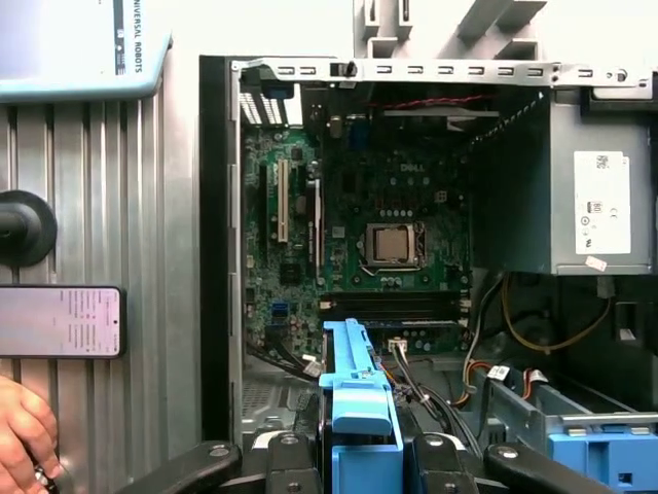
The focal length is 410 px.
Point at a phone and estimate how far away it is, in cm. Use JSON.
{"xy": [48, 321], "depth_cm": 43.1}
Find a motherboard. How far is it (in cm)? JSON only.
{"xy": [357, 228], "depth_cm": 43.9}
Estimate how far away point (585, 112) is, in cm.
30.0
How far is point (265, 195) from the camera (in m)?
0.43
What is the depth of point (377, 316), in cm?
43.3
